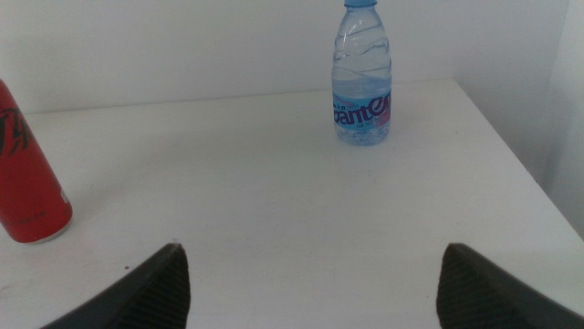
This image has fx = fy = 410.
Counting only the direction the gripper points, the slim red soda can at x=35, y=205 is ahead of the jaw tips by 22.5 centimeters.
I need to move sideways to line up with the slim red soda can at x=35, y=205, and the move is 23.1 centimeters to the left.
